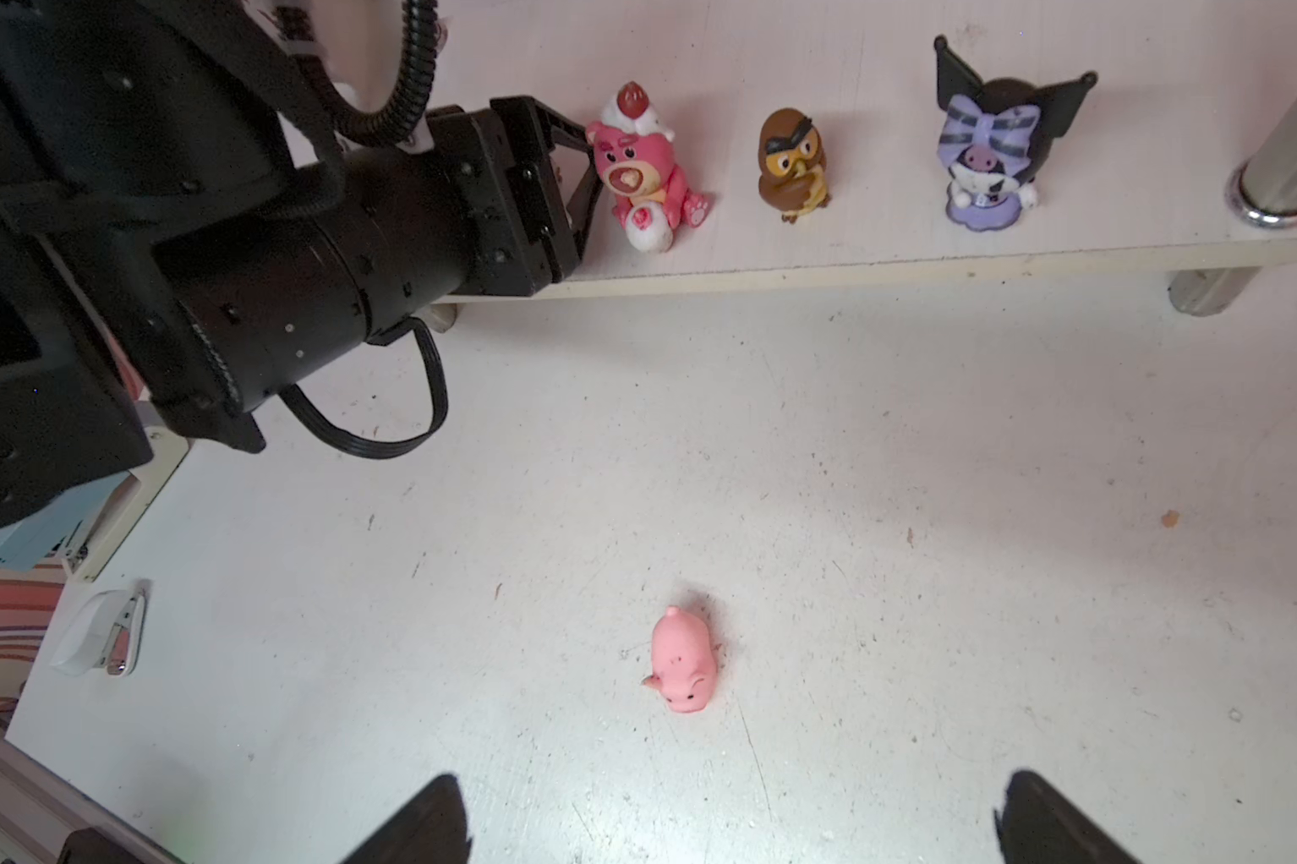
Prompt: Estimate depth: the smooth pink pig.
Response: About 286 mm.

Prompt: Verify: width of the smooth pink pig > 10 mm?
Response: Yes.

